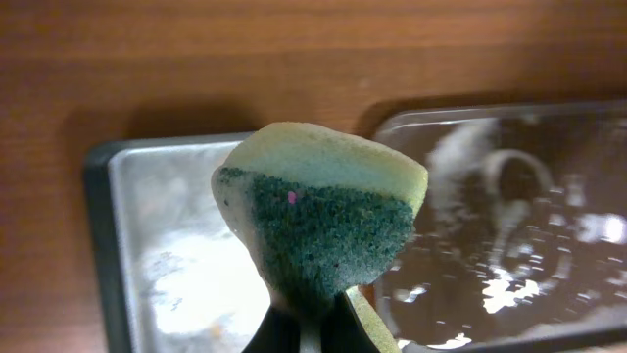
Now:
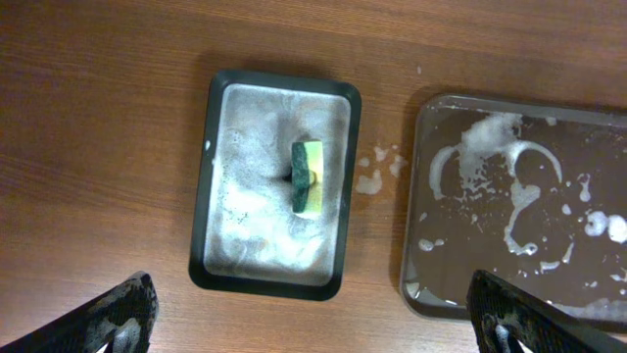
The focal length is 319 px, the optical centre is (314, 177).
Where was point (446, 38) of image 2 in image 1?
[391, 35]
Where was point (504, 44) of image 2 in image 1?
[464, 30]
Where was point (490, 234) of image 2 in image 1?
[474, 266]
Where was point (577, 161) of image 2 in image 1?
[564, 161]
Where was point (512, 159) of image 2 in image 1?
[490, 174]
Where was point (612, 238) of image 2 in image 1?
[609, 240]
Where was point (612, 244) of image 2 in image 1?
[609, 246]
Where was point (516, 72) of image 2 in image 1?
[484, 64]
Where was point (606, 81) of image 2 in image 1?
[590, 57]
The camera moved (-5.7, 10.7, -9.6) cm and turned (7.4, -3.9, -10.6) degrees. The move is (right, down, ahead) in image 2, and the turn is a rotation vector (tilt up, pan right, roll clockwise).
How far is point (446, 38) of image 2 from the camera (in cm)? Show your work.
Match in image 1: (391, 35)
Lens distortion: small
Corrected for the turn = (391, 35) rotated by (-7.4, 3.9, 10.6) degrees = (431, 97)
Parallax in y = 97 − 38 = 59 px
Pixels from centre = 97 − 177 = -80 px
Depth = (focal length × move down − pixels from centre × move ahead) ÷ parallax = (319 × 10.7 − (-80) × (-9.6)) ÷ 59 = (3413.3 − 768) ÷ 59 = 2645.3 ÷ 59 = 44.8 cm
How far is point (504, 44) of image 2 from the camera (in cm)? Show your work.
Match in image 1: (464, 30)
Lens distortion: small
Corrected for the turn = (464, 30) rotated by (-7.4, 3.9, 10.6) degrees = (505, 104)
Parallax in y = 104 − 44 = 60 px
Pixels from centre = 104 − 177 = -73 px
Depth = (focal length × move down − pixels from centre × move ahead) ÷ parallax = (319 × 10.7 − (-73) × (-9.6)) ÷ 60 = (3413.3 − 700.8) ÷ 60 = 2712.5 ÷ 60 = 45.2 cm
